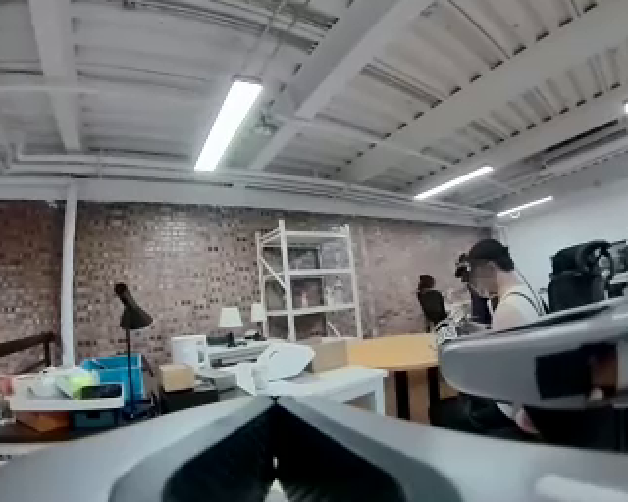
From the lens, pixel 273,14 is about 1.63 meters away.
In this photo, of pixel 138,195 and pixel 358,10, the one closer to the camera is pixel 358,10.
The z-distance from the camera to pixel 313,322 is 3.61 meters.
